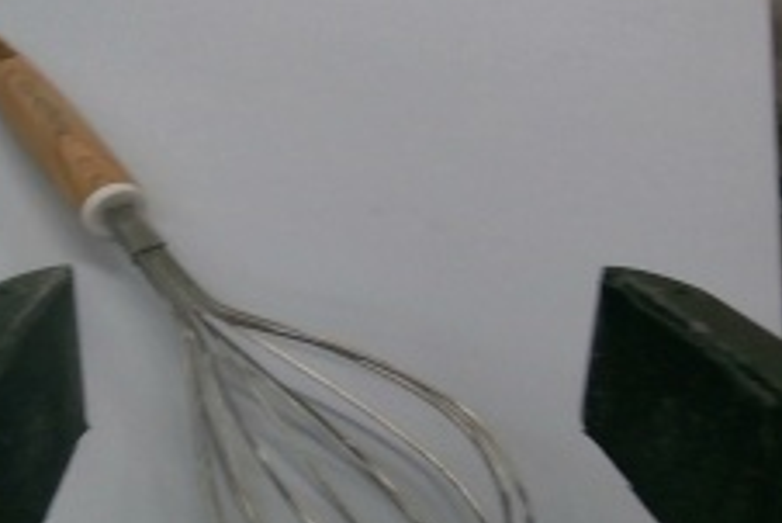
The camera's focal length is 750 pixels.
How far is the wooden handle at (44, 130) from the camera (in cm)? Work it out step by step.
True span ~ 2.0 cm
Endpoints: (23, 148), (71, 108)
Span in pixels = sqrt((71 - 23)**2 + (148 - 108)**2) = 62 px
Depth = focal length * true span / span in pixels = 750 * 2.0 / 62 = 24.2 cm
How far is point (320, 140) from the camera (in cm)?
26.3
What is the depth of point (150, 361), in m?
0.20
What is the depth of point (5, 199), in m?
0.24
